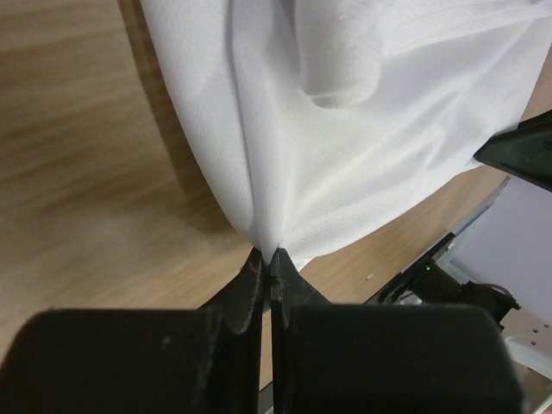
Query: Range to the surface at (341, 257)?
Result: 0.29 metres, roughly.
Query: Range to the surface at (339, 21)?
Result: 0.10 metres, roughly.
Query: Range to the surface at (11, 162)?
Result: 0.08 metres, roughly.
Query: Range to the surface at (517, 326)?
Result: 0.45 metres, roughly.
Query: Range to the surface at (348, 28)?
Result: 0.10 metres, roughly.
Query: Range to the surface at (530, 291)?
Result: 0.76 metres, roughly.
